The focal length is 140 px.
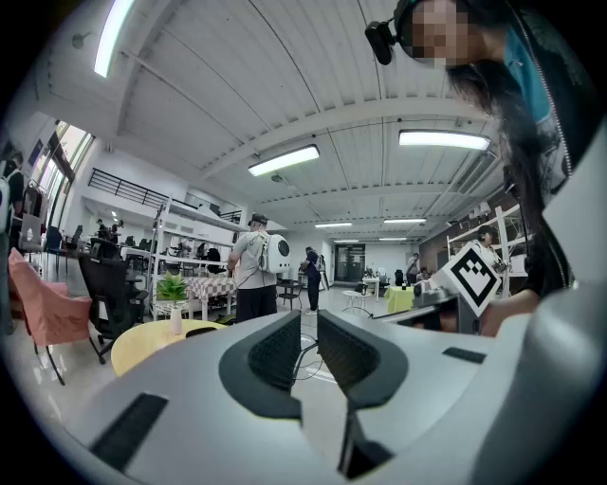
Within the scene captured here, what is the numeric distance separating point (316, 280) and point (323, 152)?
2684 millimetres

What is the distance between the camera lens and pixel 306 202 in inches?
146.84

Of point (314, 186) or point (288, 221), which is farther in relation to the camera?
point (288, 221)

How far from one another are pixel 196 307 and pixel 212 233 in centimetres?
548.0

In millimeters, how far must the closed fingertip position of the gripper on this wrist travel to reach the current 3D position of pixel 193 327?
874

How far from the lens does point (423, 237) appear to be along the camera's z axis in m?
5.18

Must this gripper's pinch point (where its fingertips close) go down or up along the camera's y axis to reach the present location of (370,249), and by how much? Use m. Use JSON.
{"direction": "down", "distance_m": 0.280}

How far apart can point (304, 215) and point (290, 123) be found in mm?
3466

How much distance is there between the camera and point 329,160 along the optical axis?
89.79 inches

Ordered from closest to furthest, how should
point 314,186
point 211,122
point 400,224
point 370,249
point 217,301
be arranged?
point 211,122 < point 217,301 < point 314,186 < point 400,224 < point 370,249

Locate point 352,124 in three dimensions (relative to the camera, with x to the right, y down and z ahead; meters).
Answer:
(0.601, -1.539, 1.520)

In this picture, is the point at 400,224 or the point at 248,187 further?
the point at 400,224

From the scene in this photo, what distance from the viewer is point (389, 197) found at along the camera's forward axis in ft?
10.73

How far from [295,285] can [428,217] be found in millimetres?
4739

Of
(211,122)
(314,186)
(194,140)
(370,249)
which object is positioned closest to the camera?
(211,122)

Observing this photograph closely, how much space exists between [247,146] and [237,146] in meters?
0.22

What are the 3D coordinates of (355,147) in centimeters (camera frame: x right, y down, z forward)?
(75.2, -146.1, 191.3)

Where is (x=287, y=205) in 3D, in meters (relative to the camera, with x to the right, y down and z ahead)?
(-0.512, -1.033, 3.913)

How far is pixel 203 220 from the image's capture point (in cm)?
261.7

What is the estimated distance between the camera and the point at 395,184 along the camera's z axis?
2.71 m

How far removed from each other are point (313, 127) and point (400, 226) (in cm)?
517.7

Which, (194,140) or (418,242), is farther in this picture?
(418,242)

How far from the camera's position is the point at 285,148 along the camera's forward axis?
6.716ft

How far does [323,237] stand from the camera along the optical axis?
5.75m

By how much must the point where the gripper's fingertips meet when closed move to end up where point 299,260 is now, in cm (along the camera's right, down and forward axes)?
(-29.4, 68.8, 571.4)

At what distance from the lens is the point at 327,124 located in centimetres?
141.2

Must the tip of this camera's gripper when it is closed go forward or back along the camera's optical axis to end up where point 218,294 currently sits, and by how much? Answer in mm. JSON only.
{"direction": "forward", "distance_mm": 1621}
